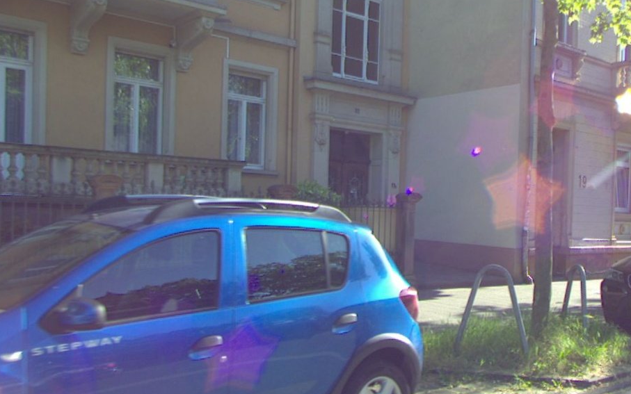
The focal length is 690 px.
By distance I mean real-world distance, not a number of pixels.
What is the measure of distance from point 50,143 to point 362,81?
7674mm

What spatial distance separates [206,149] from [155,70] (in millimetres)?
1925

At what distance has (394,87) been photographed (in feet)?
58.1

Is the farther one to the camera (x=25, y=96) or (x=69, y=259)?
(x=25, y=96)

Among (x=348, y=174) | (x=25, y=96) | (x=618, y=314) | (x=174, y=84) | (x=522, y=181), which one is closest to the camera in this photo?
(x=618, y=314)

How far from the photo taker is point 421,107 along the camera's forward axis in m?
17.9

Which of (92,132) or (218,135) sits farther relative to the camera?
(218,135)

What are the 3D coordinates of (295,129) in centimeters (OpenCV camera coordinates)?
(-47, -149, 1611)

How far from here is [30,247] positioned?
3.70 meters

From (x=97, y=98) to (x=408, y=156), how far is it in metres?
8.21

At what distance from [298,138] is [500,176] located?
4708 mm

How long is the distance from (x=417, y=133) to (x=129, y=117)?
744cm

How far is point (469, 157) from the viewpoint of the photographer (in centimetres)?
1654

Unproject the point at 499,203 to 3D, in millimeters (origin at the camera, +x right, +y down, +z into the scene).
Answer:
(4252, 135, 15803)

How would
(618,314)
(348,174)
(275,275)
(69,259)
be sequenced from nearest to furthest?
(69,259), (275,275), (618,314), (348,174)

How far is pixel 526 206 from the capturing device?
15436 mm

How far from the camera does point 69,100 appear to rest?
13046 mm

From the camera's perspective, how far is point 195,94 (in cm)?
1468

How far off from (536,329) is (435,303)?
12.8 ft

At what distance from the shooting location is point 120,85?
14.3m

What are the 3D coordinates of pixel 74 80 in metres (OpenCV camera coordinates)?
(-4.50, -2.09, 13.10)

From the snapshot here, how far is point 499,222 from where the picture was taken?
15.8 metres

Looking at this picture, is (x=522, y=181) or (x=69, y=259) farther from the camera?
(x=522, y=181)
